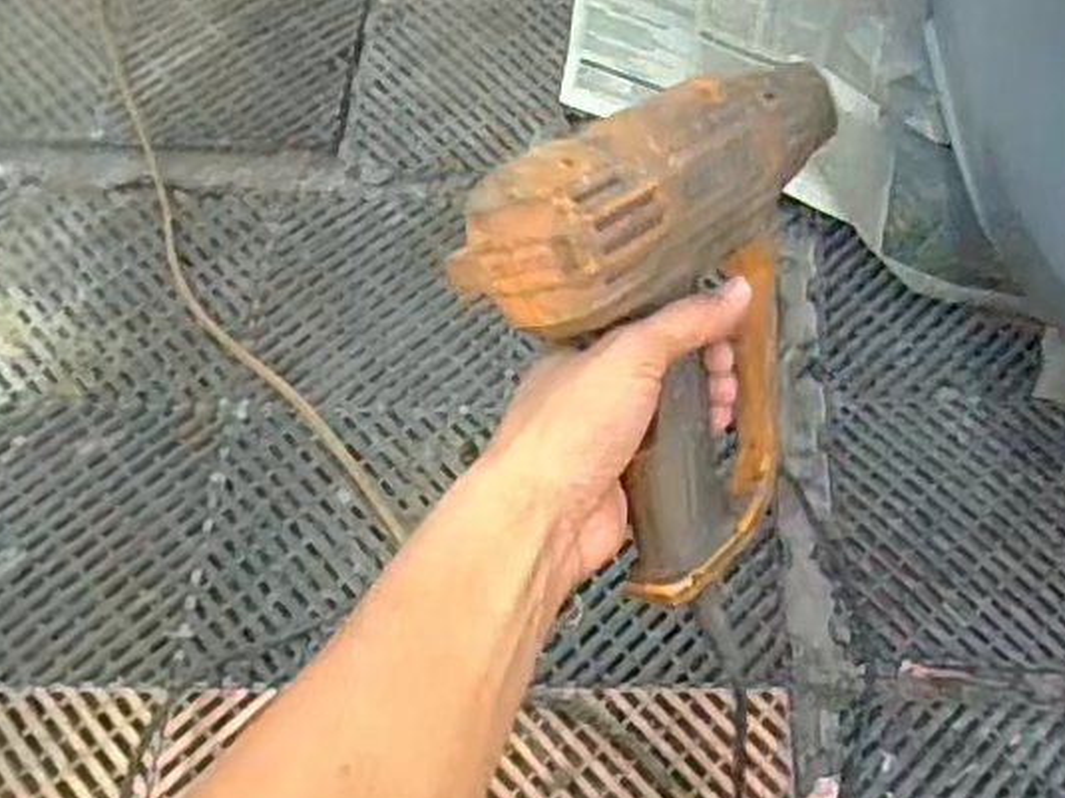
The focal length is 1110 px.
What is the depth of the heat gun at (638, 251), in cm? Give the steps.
Opposite edges: (749, 68), (658, 601)
Physical size ≈ 24.9 cm
Size in the image = √((749 − 658)² + (601 − 68)²) = 541 px
Depth = focal length × physical size ÷ size in the image = 1110 × 24.9 ÷ 541 = 51.1 cm
